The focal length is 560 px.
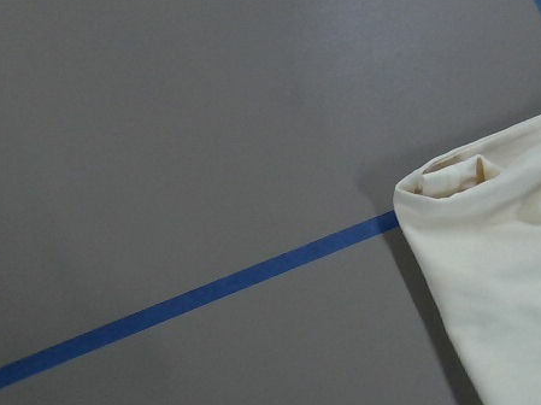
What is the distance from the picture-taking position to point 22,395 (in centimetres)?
29.1

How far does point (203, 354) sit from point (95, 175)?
0.374ft

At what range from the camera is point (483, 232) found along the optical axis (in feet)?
1.034

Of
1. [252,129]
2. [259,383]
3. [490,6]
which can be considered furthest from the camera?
[490,6]

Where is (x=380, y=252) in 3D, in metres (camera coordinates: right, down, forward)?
(0.062, 0.028, 0.315)

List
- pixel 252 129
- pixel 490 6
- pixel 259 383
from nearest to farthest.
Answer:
pixel 259 383 → pixel 252 129 → pixel 490 6

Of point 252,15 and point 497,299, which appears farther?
point 252,15

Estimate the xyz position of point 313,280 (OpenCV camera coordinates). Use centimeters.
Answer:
(2.4, 4.3, 30.9)

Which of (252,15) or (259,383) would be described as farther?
(252,15)

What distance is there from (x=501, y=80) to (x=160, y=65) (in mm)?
207

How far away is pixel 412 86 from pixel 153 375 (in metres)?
0.222

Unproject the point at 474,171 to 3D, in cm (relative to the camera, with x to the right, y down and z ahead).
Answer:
(11.8, -1.8, 31.9)

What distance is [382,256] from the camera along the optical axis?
314 millimetres

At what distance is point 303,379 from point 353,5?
0.735 ft

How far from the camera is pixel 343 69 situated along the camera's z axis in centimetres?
33.7

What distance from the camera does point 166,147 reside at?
32.2cm

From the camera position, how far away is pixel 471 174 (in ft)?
1.044

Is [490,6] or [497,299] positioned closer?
[497,299]

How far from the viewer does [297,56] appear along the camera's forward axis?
0.338 m

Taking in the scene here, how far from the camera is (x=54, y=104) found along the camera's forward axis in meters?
0.325

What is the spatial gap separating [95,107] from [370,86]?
0.520 ft

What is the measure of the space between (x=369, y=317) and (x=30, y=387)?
0.589ft

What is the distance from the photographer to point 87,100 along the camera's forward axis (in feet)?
1.069
